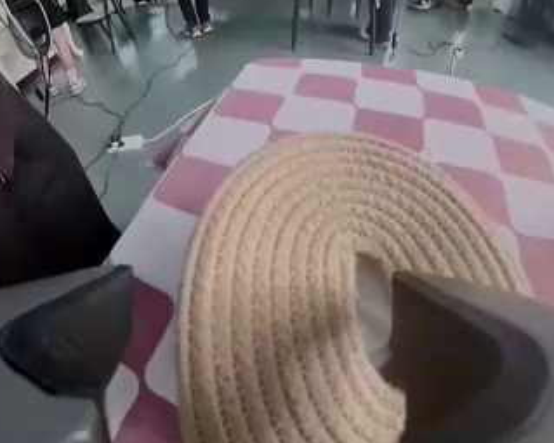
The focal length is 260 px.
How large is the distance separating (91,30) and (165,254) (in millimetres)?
4317

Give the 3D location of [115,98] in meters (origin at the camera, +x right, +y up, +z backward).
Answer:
(-1.246, 0.881, -1.610)

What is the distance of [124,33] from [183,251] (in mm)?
3480

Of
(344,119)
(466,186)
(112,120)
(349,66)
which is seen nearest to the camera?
(466,186)

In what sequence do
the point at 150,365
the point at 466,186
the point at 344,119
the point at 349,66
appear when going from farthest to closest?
the point at 349,66 → the point at 344,119 → the point at 466,186 → the point at 150,365

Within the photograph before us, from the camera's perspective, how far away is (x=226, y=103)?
0.31m

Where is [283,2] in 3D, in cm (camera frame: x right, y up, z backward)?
(12.3, 251.1, -232.8)

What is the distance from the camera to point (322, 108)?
0.976ft

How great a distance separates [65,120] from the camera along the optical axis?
4.999 ft

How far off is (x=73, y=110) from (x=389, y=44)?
8.841ft

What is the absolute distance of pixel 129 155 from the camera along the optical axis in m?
1.33

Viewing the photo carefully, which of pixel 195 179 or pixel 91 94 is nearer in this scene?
pixel 195 179

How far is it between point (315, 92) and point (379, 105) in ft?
0.28

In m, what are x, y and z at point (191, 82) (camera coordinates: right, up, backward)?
(-0.620, 0.981, -1.626)

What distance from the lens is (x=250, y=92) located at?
32.0 cm

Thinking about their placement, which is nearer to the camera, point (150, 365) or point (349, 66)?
point (150, 365)

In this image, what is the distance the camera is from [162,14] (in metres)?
2.46

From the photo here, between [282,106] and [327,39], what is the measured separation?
2.14 m

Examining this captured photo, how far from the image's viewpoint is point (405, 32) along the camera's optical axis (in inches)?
74.73

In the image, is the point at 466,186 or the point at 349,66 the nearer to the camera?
the point at 466,186

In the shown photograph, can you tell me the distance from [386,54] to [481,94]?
1.86 meters

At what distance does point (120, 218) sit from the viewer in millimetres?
1152

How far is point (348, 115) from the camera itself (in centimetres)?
29.0
